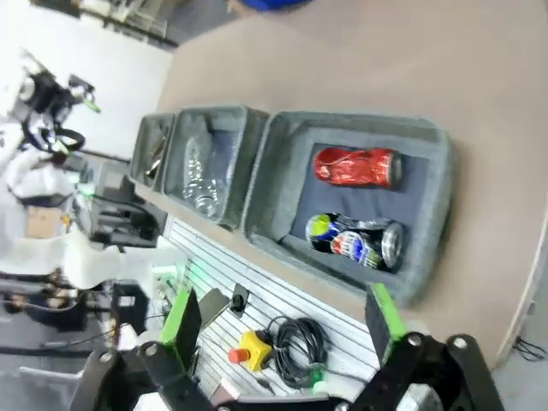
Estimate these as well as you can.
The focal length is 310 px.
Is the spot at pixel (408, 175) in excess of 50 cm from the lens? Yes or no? No.
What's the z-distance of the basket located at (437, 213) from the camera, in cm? Close to 30.5 cm.
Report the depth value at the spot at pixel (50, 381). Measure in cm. The spot at pixel (50, 381) sits about 239.8 cm away.
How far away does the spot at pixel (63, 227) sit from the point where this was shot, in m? 2.634 m or so.
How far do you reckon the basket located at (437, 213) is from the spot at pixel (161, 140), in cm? Somewhere around 89.9 cm.
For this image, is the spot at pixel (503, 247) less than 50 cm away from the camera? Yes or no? Yes.
